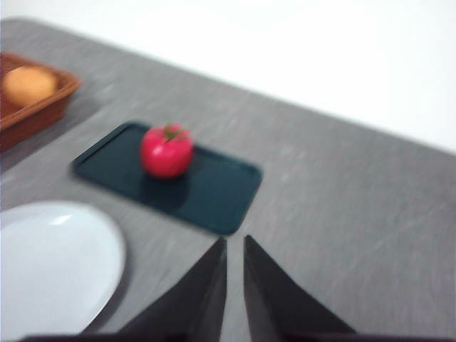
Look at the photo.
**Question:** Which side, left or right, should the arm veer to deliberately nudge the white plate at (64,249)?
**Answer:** left

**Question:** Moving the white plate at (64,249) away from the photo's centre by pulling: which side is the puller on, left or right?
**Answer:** left

